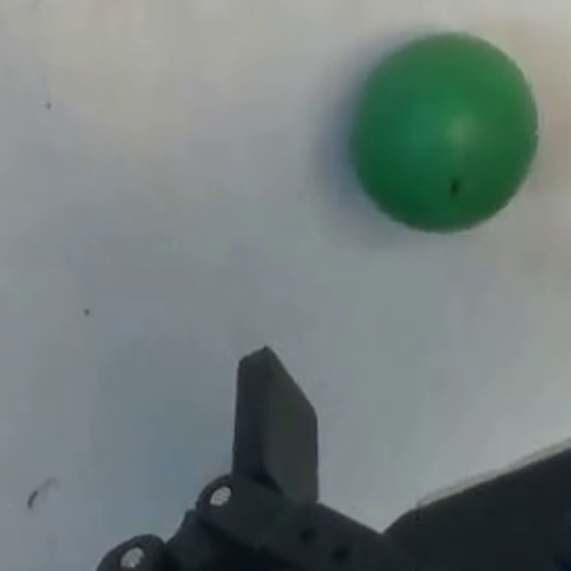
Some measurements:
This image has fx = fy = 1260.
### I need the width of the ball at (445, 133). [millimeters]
43 millimeters

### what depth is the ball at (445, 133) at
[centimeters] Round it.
28 centimeters

